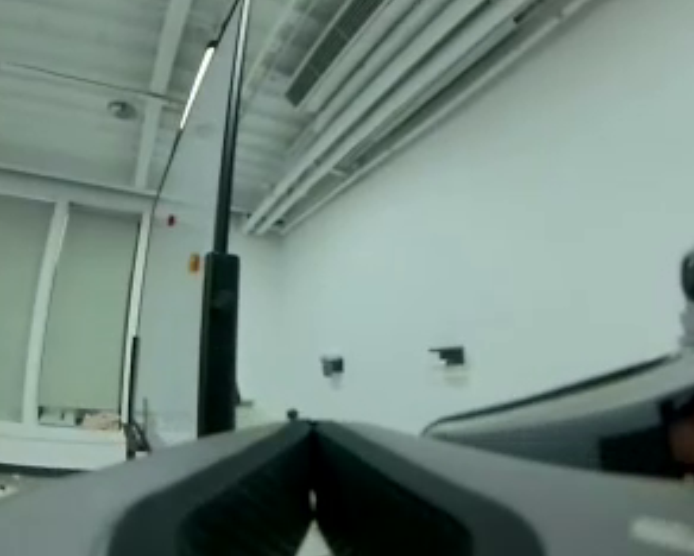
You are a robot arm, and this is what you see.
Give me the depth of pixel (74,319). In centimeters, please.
251.9 cm
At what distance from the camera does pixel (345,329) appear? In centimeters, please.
256.0 cm
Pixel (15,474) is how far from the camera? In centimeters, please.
185.0 cm
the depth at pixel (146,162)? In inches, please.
97.1 in
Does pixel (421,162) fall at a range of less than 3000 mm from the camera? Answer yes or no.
Yes
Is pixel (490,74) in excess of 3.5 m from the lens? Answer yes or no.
No
